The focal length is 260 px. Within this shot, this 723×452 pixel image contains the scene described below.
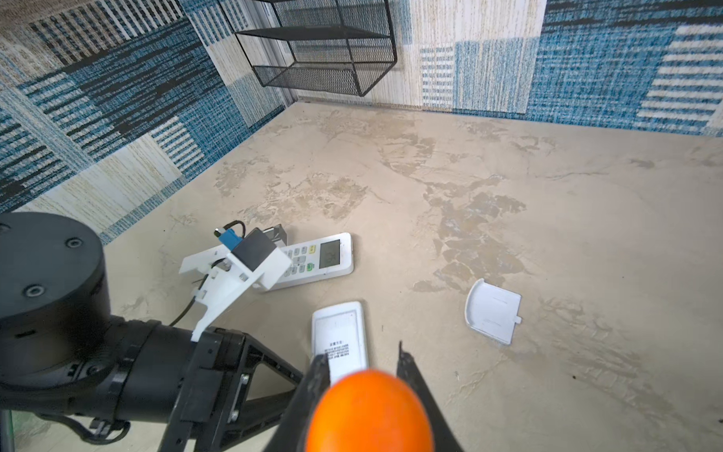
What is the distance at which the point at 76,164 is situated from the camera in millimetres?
514

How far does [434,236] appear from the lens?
1.084 ft

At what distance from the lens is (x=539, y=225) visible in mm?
304

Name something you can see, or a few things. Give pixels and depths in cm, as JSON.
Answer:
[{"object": "screwdriver", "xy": [368, 413], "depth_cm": 5.7}]

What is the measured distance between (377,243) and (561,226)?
0.688ft

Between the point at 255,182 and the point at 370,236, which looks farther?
the point at 255,182

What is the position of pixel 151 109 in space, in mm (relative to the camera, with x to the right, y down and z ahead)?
(-457, -239, 575)

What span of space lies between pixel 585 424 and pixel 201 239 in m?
0.513

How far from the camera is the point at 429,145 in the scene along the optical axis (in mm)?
454

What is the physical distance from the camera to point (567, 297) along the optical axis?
0.814 ft

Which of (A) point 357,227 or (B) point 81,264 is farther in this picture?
(A) point 357,227

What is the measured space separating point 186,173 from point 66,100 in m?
0.229

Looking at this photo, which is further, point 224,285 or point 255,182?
point 255,182

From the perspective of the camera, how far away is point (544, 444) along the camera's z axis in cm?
19.2

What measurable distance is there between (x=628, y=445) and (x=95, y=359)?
0.351m

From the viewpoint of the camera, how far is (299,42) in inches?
25.59

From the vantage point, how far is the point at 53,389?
15.3 centimetres

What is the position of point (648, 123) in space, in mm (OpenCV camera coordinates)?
(410, -138, 374)
